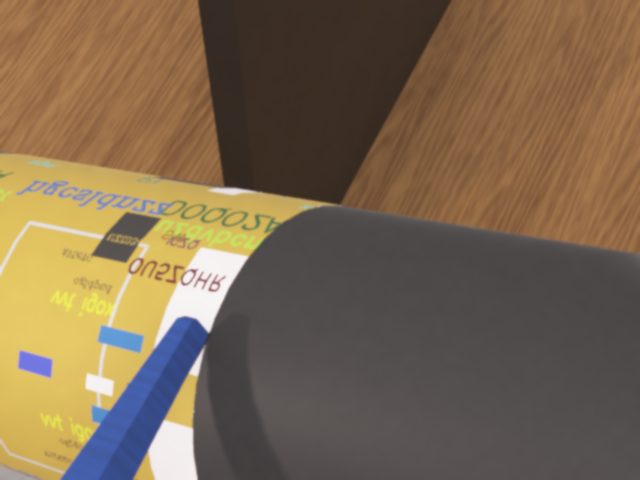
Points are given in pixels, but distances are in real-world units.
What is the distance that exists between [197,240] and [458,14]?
177.1 centimetres

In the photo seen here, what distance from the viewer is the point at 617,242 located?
1.80 meters

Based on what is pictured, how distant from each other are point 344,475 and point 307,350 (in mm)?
27

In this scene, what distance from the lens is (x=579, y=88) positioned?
1.96m

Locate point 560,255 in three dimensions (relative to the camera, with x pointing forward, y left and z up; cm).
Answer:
(28.4, -5.0, -0.3)

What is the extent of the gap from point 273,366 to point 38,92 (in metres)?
1.75

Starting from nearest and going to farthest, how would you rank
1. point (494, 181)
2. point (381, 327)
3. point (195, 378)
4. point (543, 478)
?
point (543, 478), point (381, 327), point (195, 378), point (494, 181)

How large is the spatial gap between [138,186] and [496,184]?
153.9 cm

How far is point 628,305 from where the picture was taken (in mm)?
269

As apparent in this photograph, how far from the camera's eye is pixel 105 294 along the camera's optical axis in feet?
1.05

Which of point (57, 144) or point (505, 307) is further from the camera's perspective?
point (57, 144)

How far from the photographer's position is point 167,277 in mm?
315

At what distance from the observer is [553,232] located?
181.6 centimetres

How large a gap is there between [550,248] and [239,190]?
9.3 centimetres

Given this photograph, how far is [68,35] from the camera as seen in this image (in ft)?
6.69

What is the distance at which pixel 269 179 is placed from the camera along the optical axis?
4.993ft

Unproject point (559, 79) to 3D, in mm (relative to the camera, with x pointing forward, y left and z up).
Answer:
(1965, -344, 230)

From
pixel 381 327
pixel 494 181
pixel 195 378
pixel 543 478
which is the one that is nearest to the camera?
pixel 543 478

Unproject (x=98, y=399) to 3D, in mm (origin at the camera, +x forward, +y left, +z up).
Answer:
(319, 52, -37)

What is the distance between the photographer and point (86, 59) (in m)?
2.01

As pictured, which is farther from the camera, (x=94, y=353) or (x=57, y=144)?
(x=57, y=144)

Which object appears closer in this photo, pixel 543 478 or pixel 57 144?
pixel 543 478

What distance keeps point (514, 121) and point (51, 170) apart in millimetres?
1597
